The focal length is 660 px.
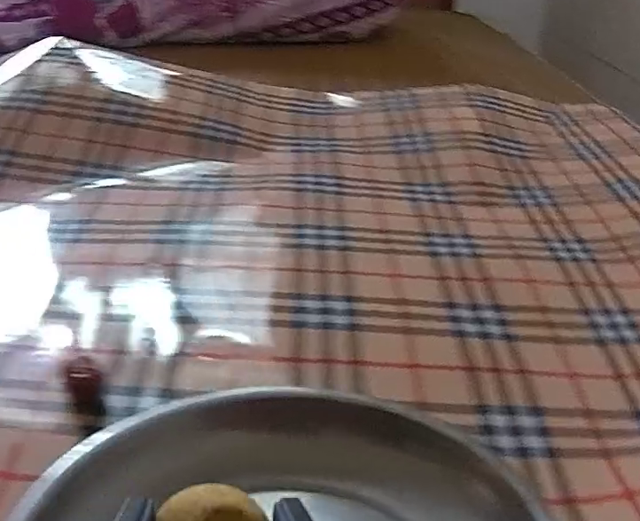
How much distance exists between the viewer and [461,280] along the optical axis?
455mm

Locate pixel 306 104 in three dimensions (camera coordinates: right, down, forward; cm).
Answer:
(-1.2, -17.9, 74.8)

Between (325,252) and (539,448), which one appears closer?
(539,448)

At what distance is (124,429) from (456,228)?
0.336 meters

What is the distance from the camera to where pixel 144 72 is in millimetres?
704

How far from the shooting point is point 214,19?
1063 mm

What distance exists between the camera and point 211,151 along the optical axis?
62.7 centimetres

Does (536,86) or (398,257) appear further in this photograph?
(536,86)

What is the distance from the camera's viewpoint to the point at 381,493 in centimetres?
27.6

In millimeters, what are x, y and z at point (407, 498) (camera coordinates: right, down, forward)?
(40, 100, 271)

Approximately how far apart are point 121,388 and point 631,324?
1.088 feet

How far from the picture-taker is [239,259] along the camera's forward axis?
45.8 cm

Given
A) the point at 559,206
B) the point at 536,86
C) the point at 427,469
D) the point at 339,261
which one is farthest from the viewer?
the point at 536,86

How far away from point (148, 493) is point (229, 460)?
0.130 feet

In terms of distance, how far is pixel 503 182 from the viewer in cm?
60.9

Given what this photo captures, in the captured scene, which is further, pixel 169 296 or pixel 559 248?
pixel 559 248

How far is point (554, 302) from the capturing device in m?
0.438

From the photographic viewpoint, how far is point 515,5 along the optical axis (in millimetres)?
1995

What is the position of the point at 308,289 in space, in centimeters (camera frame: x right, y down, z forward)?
(-0.7, 1.9, 43.2)

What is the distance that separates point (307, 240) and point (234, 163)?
0.163 m

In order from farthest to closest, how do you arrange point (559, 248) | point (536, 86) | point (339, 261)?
point (536, 86) > point (559, 248) > point (339, 261)

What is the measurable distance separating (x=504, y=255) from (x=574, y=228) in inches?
3.53

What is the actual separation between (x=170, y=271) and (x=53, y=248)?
0.317ft
